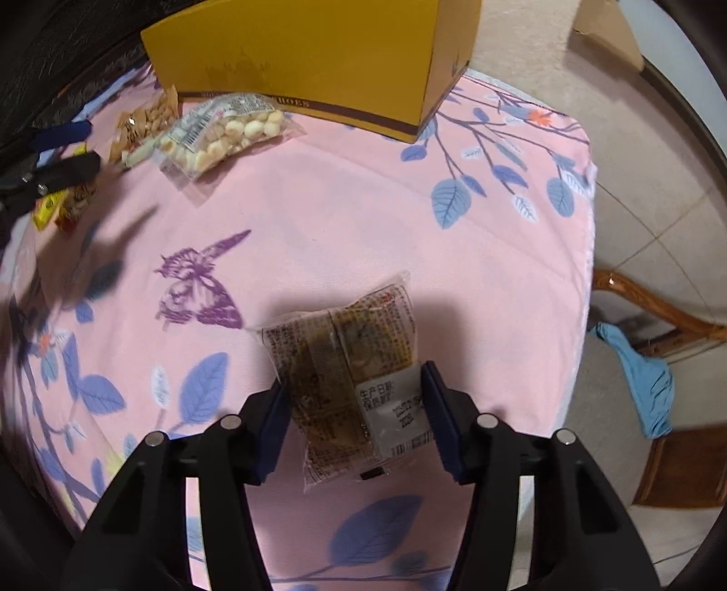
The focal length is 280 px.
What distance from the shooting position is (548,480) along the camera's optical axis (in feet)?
0.17

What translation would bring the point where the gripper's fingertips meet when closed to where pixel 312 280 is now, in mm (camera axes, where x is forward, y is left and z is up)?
(16, 26, 45)

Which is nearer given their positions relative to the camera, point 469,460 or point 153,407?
point 469,460

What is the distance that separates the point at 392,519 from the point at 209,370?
11.8 cm

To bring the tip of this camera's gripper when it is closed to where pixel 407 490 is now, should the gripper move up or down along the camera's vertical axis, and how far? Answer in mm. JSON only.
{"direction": "down", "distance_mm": 55}

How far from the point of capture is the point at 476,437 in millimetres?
69

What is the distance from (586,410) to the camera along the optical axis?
344 millimetres

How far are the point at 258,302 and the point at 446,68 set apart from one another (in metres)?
0.22

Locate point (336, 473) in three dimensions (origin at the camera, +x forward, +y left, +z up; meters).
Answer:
(0.099, 0.010, -0.073)

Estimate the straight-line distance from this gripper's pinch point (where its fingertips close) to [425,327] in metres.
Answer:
0.04

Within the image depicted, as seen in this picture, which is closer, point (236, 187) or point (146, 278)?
point (146, 278)

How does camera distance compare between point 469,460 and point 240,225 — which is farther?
point 240,225

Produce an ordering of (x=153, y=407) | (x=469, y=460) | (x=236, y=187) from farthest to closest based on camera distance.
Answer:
1. (x=236, y=187)
2. (x=153, y=407)
3. (x=469, y=460)

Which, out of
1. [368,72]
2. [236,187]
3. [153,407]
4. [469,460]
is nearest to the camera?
[469,460]

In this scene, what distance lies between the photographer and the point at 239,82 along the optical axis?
0.18 metres

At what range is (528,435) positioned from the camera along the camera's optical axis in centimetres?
6.9

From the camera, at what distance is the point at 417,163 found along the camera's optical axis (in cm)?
17.8

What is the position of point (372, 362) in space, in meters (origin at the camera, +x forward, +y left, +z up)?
(0.102, -0.004, -0.024)

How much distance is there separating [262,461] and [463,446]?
0.189ft

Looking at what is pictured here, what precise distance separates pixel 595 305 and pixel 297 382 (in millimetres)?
746

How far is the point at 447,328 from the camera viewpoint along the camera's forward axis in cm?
13.6

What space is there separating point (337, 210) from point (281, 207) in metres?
0.04

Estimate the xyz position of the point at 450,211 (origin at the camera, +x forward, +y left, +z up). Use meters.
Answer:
(0.163, -0.056, 0.054)

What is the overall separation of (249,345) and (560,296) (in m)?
0.18

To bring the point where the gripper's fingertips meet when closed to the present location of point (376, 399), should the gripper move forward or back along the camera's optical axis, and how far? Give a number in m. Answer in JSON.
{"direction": "back", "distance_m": 0.031}

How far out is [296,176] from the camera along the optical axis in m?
0.17

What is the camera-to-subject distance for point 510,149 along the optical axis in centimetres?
19.2
